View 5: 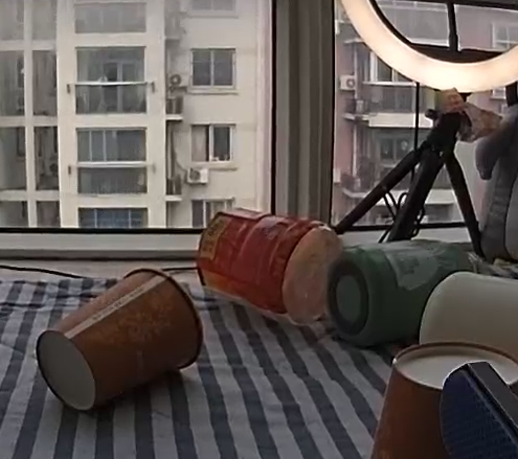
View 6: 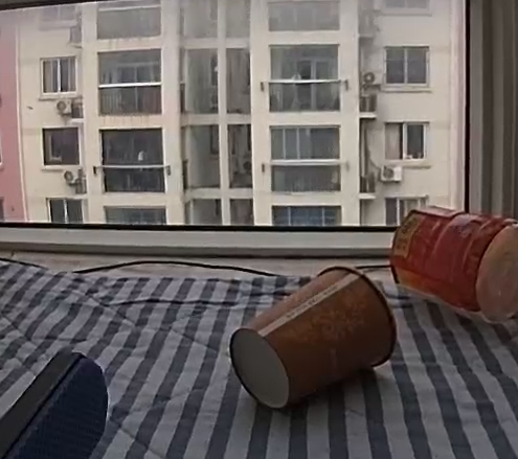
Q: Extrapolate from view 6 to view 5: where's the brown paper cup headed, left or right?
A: Left
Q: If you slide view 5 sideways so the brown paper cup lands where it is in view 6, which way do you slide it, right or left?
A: Right
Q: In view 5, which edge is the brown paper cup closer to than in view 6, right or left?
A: Left
